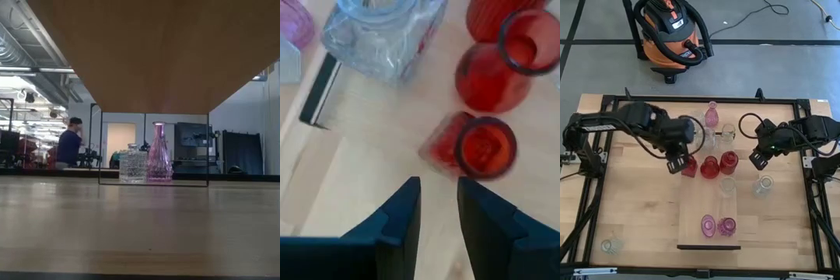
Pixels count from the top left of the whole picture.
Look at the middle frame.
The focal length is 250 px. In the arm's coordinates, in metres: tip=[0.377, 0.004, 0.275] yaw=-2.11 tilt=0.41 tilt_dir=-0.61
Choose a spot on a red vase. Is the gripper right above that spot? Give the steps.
Red vase: at (479, 148)
Where the gripper would land: (415, 166)
Offset right in the picture: about 0.028 m
Offset up in the picture: about 0.018 m
Picture right, in the arm's axes = (cos(yaw), sin(yaw)) = (cos(-2.11), sin(-2.11)) = (-0.513, -0.858)
Picture up, in the arm's axes = (-sin(yaw), cos(yaw)) = (0.858, -0.513)
Move = offset right * picture right + offset up * picture up = 0.028 * (-0.513, -0.858) + 0.018 * (0.858, -0.513) = (0.001, -0.033) m
Goal = tip + move = (0.377, 0.004) + (0.001, -0.033) = (0.378, -0.029) m
Distance to move = sqrt(0.001^2 + (-0.033)^2) = 0.033 m
Lined up (within 0.02 m)? 0.033 >= 0.02, so no
